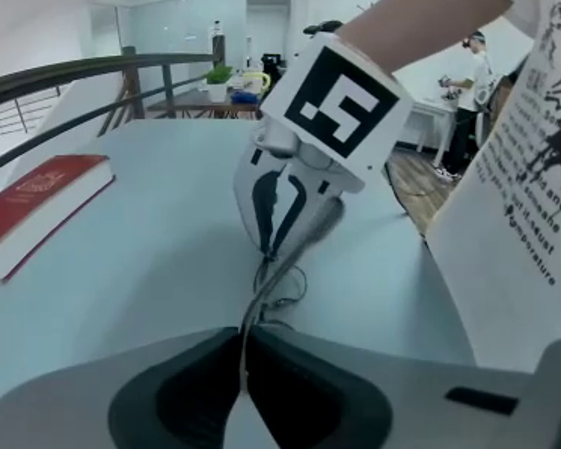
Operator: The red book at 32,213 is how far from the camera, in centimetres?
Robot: The camera is separated from the red book at 32,213 by 19.7 centimetres.
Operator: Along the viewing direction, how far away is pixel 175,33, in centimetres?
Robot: Seen from the camera, pixel 175,33 lies at a depth of 348.9 centimetres.
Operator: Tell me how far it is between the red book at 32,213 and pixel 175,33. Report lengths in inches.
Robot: The Euclidean distance from the red book at 32,213 to pixel 175,33 measures 213.1 inches.
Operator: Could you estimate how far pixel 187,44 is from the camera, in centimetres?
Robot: Measured from the camera, pixel 187,44 is 367.2 centimetres away.
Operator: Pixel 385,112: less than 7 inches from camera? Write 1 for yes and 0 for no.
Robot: 1
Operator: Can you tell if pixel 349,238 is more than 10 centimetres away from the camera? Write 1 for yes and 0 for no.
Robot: 1
